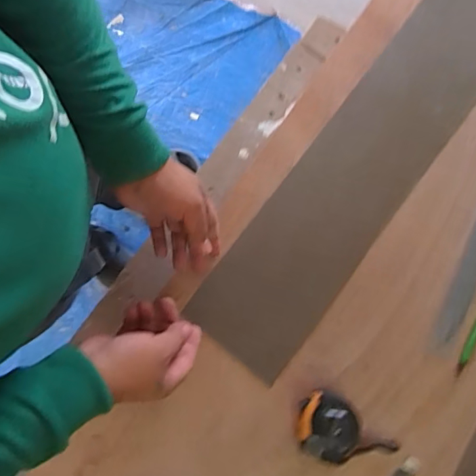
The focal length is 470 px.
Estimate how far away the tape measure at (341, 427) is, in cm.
49.0
